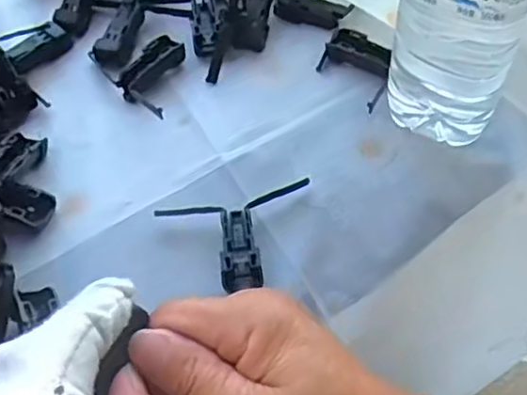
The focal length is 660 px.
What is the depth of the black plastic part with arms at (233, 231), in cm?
34.8
